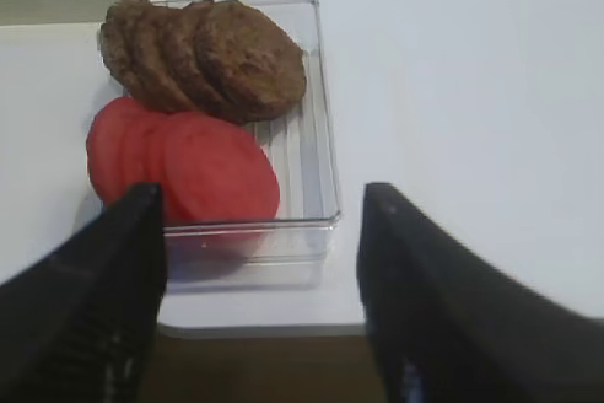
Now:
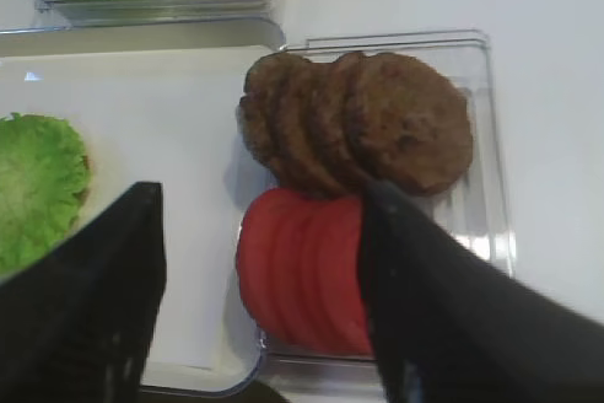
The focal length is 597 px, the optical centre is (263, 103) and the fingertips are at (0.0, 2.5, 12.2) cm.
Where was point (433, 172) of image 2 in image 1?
[271, 93]
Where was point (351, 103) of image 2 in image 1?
[201, 29]
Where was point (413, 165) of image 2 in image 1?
[253, 84]
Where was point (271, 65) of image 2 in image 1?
[133, 3]
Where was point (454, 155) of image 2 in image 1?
[290, 86]
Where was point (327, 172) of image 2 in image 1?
[177, 86]
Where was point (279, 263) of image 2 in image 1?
[127, 151]
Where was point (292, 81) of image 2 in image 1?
[150, 14]
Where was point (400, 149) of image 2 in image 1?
[243, 70]
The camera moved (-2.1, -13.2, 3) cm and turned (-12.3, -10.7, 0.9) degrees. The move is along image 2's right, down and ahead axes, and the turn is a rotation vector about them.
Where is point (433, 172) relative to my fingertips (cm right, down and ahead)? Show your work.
Same point in image 1: (271, 93)
Lens distortion: small
Corrected for the turn = (271, 93) rotated by (12.3, 10.7, -0.9) degrees = (385, -41)
Shift in y = -41 - 172 = -213 px
Pixels from centre = -41 - 103 = -144 px
Depth = (focal length × move down - pixels from centre × move ahead) / shift = (597 × (-13.2) - (-144) × 3) / (-213) = (-7880.4 - (-432)) / (-213) = -7448.4 / (-213) = 35.0 cm
Right of the camera = (x - centre x) × depth / focal length = (433 - 263) × 35.0 / 597 = 10.0 cm
Down from the camera = (y - centre y) × depth / focal length = (172 - 103) × 35.0 / 597 = 4.0 cm
From the fingertips = (right, down, depth) - fingertips = (10.0, 4.0, 35.0) - (0.0, 2.5, 12.2) = (10.0, 1.5, 22.8) cm
Between the fingers? no
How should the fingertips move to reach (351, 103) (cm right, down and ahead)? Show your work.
Same point in image 1: (201, 29)
Lens distortion: small
Corrected for the turn = (201, 29) rotated by (12.3, 10.7, -0.9) degrees = (311, -107)
Shift in y = -107 - 103 = -210 px
Pixels from centre = -107 - 103 = -210 px
Depth = (focal length × move down - pixels from centre × move ahead) / shift = (597 × (-13.2) - (-210) × 3) / (-210) = (-7880.4 - (-630)) / (-210) = -7250.4 / (-210) = 34.5 cm
Right of the camera = (x - centre x) × depth / focal length = (351 - 263) × 34.5 / 597 = 5.1 cm
Down from the camera = (y - centre y) × depth / focal length = (103 - 103) × 34.5 / 597 = 0.0 cm
From the fingertips = (right, down, depth) - fingertips = (5.1, 0.0, 34.5) - (0.0, 2.5, 12.2) = (5.1, -2.5, 22.3) cm
Between the fingers? no
